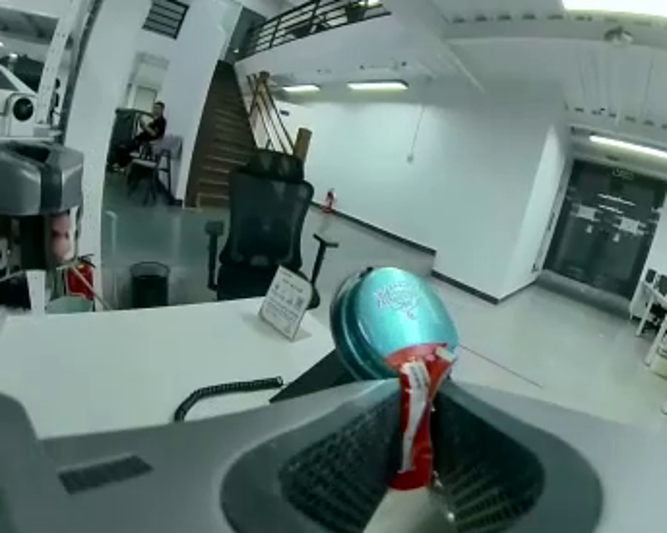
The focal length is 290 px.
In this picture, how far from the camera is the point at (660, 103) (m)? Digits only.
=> 1.48
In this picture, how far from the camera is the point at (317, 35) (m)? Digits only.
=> 3.67
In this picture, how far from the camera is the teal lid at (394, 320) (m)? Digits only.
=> 0.16
